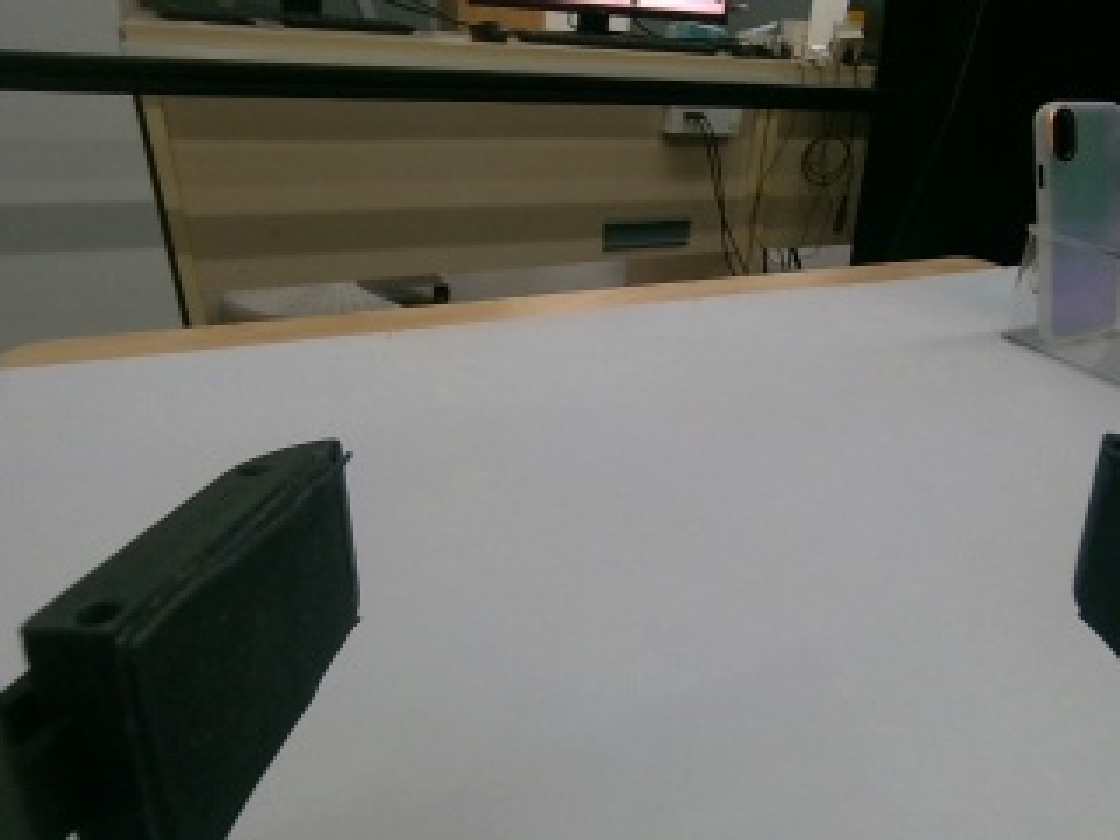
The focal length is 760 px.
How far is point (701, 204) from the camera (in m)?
1.705
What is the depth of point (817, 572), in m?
0.265
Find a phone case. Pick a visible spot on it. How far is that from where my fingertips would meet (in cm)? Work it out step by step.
Where the fingertips would meet: pixel (699, 470), depth ≈ 11.4 cm
Phone case: pixel (1079, 218), depth ≈ 47.3 cm
Forward = object depth - fingertip depth = 47.3 - 11.4 = 35.9 cm
Right of the fingertips ≈ 26.9 cm
Down from the fingertips ≈ -13.4 cm
Total distance = sqrt(forward^2 + right^2 + down^2) = sqrt(35.9^2 + 26.9^2 + (-13.4)^2) = 46.8 cm
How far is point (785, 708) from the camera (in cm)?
21.0
